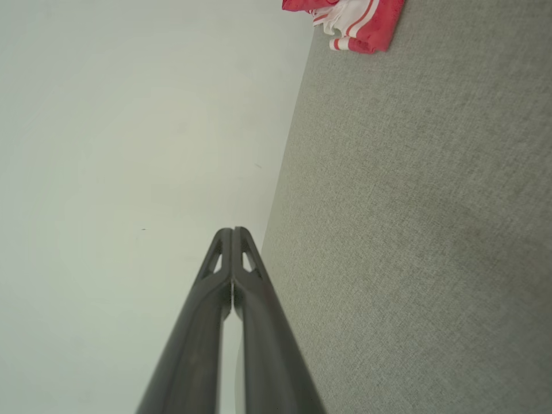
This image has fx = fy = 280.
Operator: I'd like the distance from the camera to the surface at (294, 156). (Unit: centimeters) A rough figure will do.
Robot: The camera depth at the surface at (294, 156) is 40 centimetres.
Operator: Along the camera's viewing axis, how much farther is the surface at (22, 86) than the surface at (287, 238), in centimeters? A rough figure will do.
Robot: From the viewpoint, the surface at (22, 86) is farther than the surface at (287, 238) by approximately 6 centimetres.
Operator: In this picture, how far from the camera is the surface at (352, 172), in centimeters? A rough figure will do.
Robot: The surface at (352, 172) sits 24 centimetres from the camera.
Operator: Find the distance between the surface at (22, 86) and the surface at (108, 48). (Unit: centimeters) A rough figure will do.
Robot: The distance from the surface at (22, 86) to the surface at (108, 48) is 16 centimetres.
Operator: Quick one: the surface at (108, 48) or the surface at (379, 162), which is farther out from the camera?
Robot: Of the surface at (379, 162) and the surface at (108, 48), the more distant from the viewpoint is the surface at (108, 48).
Operator: i need the depth for the surface at (19, 167)
(Unit: centimeters) A rough figure will do.
Robot: Measured from the camera, the surface at (19, 167) is 48 centimetres away.
Operator: Could you work out the distance between the surface at (379, 162) and the surface at (352, 172), in centimeters? A rough figure will do.
Robot: A straight line from the surface at (379, 162) to the surface at (352, 172) would be 3 centimetres long.
